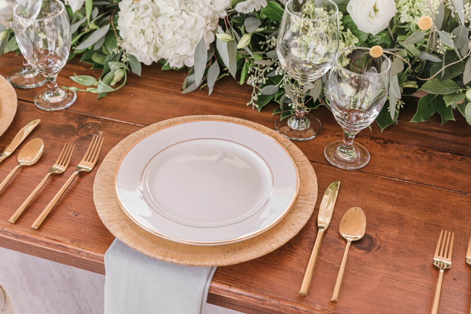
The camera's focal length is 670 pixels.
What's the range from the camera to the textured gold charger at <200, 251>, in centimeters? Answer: Approx. 89.5 centimeters.
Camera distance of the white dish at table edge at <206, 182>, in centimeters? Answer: Approx. 99.3 centimeters.
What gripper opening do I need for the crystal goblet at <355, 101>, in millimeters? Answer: Approx. 88 millimeters.
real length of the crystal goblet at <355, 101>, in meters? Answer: Approx. 0.185 meters.
